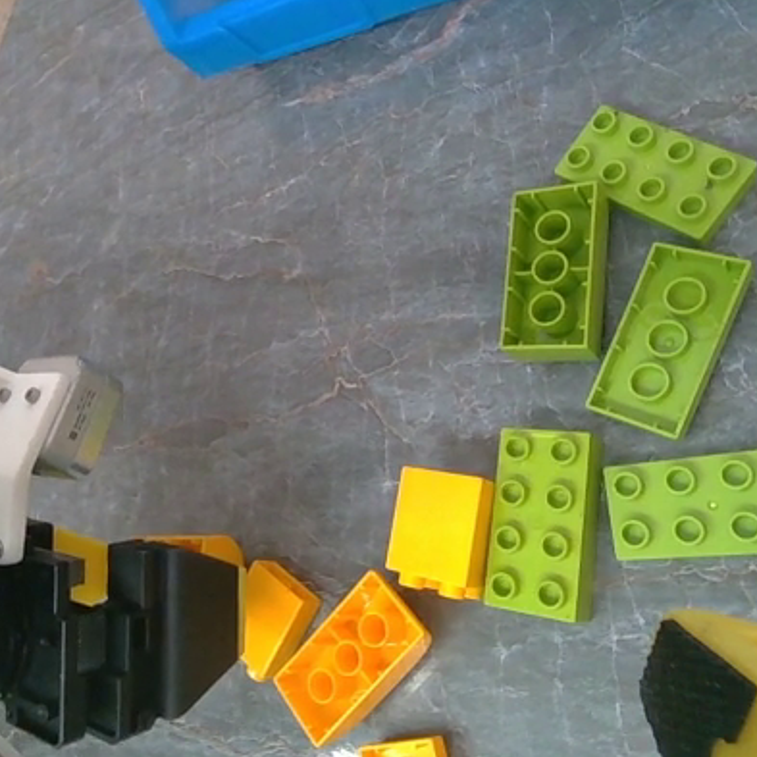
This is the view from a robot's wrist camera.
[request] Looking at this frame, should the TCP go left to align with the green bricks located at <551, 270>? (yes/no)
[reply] no
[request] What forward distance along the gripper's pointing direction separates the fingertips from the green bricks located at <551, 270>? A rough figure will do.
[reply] 20 centimeters
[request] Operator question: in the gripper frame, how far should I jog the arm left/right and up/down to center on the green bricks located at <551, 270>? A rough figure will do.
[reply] right by 11 centimeters and down by 2 centimeters
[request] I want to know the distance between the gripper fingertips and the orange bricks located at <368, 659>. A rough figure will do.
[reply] 21 centimeters
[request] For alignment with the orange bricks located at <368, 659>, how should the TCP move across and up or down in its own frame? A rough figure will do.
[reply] right by 4 centimeters and down by 15 centimeters
